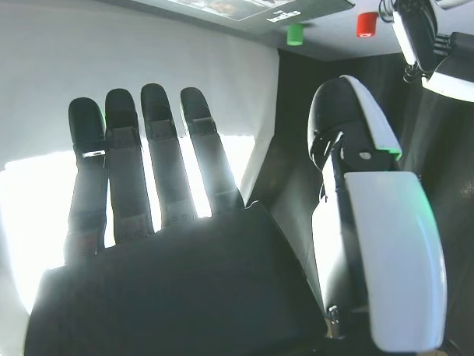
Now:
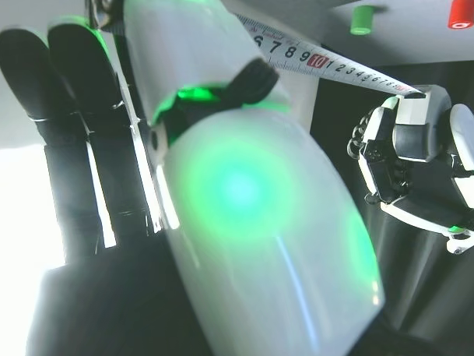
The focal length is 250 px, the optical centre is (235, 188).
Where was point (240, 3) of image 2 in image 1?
[196, 29]
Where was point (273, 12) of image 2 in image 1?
[225, 32]
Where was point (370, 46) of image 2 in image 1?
[318, 48]
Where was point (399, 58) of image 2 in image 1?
[348, 55]
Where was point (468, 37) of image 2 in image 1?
[390, 38]
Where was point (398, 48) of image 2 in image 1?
[341, 48]
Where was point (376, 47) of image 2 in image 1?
[323, 49]
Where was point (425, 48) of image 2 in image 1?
[363, 47]
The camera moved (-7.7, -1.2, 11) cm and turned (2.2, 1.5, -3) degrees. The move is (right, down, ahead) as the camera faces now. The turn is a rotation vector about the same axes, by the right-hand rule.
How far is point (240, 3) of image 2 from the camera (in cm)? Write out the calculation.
Match in image 1: (196, 29)
Lens distortion: too large to triangulate
Depth by eye ≈ 35.3 cm
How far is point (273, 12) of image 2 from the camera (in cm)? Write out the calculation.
Match in image 1: (225, 32)
Lens distortion: too large to triangulate
Depth by eye ≈ 38.3 cm
